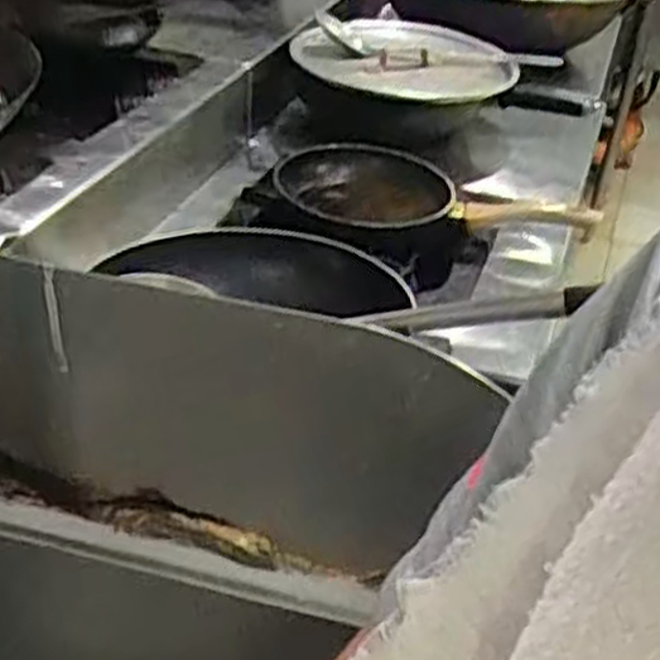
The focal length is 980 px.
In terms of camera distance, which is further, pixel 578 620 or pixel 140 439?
pixel 140 439

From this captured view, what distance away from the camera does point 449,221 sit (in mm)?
1095

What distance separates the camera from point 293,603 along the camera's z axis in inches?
25.03

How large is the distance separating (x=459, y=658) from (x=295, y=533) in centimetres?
36.5

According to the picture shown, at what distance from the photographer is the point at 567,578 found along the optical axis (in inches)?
8.05

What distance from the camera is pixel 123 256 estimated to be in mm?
854

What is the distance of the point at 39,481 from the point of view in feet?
2.20

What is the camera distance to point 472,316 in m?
0.75

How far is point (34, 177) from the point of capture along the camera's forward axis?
94.4cm

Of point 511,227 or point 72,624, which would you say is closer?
point 72,624

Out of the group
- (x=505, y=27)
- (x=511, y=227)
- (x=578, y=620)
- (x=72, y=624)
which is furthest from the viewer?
(x=505, y=27)

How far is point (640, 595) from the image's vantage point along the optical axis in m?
0.18

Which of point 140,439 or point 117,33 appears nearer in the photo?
point 140,439

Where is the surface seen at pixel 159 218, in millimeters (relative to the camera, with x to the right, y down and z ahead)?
(-191, -124, 1137)

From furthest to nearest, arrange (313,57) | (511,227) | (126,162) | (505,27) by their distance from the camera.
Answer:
(505,27), (313,57), (511,227), (126,162)

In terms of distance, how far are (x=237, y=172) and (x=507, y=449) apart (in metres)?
0.99

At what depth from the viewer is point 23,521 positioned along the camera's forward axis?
2.200 ft

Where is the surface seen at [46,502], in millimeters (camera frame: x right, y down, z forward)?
(-191, 117, 675)

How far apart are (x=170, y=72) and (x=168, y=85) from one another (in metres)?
0.08

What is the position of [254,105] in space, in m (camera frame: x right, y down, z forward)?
(-0.094, -0.283, 1.277)

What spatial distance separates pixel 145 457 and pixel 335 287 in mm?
331

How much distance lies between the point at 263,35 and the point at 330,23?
0.09 metres

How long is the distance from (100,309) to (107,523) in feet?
0.52
